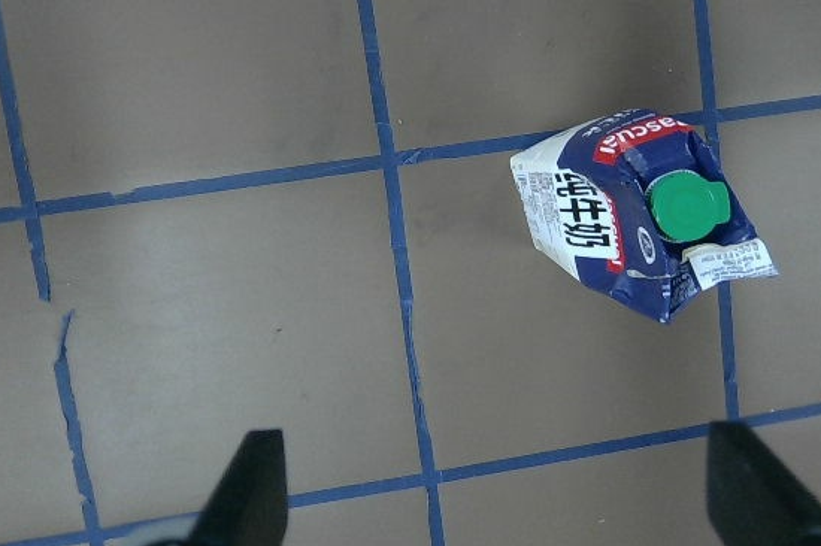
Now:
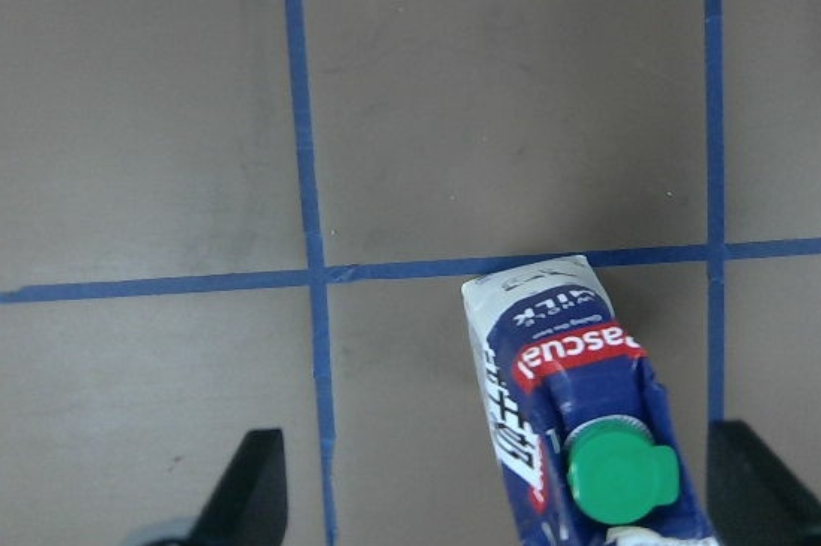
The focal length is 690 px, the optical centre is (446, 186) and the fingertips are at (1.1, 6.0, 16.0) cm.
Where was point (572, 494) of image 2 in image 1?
[656, 222]
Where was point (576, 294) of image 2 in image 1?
[629, 110]
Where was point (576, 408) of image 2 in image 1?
[650, 167]
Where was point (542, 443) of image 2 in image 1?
[630, 193]
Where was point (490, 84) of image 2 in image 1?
out of view
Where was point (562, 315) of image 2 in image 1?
[623, 120]
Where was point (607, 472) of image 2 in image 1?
[680, 203]
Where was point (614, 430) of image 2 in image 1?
[680, 176]
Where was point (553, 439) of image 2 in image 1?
[638, 186]
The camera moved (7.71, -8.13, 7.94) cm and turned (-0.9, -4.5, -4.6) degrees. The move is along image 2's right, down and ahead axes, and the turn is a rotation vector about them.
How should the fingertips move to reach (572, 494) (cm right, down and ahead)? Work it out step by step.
In image 1: (656, 222)
Lens distortion: small
With the camera's turn undone = (656, 222) rotated by (0.9, 4.5, 4.6) degrees = (713, 231)
Disparity in y = 231 − 494 = -263 px
Pixels from centre = 231 − 186 = 45 px
Depth = (focal length × move down − pixels from centre × move ahead) ÷ disparity = (690 × (-8.13) − 45 × 7.94) ÷ (-263) = (-5609.7 − 357.3) ÷ (-263) = -5967 ÷ (-263) = 22.7 cm
Right of the camera = (x − centre x) × depth ÷ focal length = (572 − 446) × 22.7 ÷ 690 = 4.1 cm
Down from the camera = (y − centre y) × depth ÷ focal length = (494 − 186) × 22.7 ÷ 690 = 10.1 cm
From the fingertips = (right, down, depth) − fingertips = (4.1, 10.1, 22.7) − (1.1, 6.0, 16.0) = (3.0, 4.1, 6.7) cm
If I closed now, would that point be between the fingertips? no
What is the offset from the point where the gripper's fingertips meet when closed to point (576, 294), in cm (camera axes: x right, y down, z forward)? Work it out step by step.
In image 1: (629, 110)
Lens distortion: small
With the camera's turn undone = (629, 110) rotated by (0.9, 4.5, 4.6) degrees = (695, 115)
Disparity in y = 115 − 294 = -179 px
Pixels from centre = 115 − 186 = -71 px
Depth = (focal length × move down − pixels from centre × move ahead) ÷ disparity = (690 × (-8.13) − (-71) × 7.94) ÷ (-179) = (-5609.7 − (-563.74)) ÷ (-179) = -5045.96 ÷ (-179) = 28.2 cm
Right of the camera = (x − centre x) × depth ÷ focal length = (576 − 446) × 28.2 ÷ 690 = 5.3 cm
Down from the camera = (y − centre y) × depth ÷ focal length = (294 − 186) × 28.2 ÷ 690 = 4.4 cm
From the fingertips = (right, down, depth) − fingertips = (5.3, 4.4, 28.2) − (1.1, 6.0, 16.0) = (4.2, -1.6, 12.2) cm
If I closed now, would that point be between the fingertips? no
